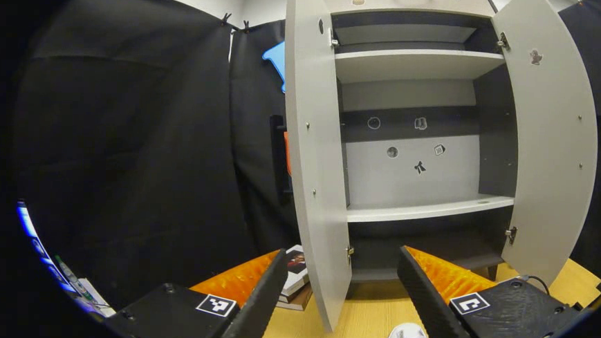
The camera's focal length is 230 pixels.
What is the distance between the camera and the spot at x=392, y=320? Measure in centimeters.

40.0 cm

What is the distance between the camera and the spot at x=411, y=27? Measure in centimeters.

50.7 cm

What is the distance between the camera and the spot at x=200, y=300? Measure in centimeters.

7.8 cm

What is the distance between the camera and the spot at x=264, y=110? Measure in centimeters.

93.8 cm

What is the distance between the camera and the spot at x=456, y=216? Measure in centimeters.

60.1 cm

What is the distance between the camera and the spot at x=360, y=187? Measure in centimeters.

72.9 cm

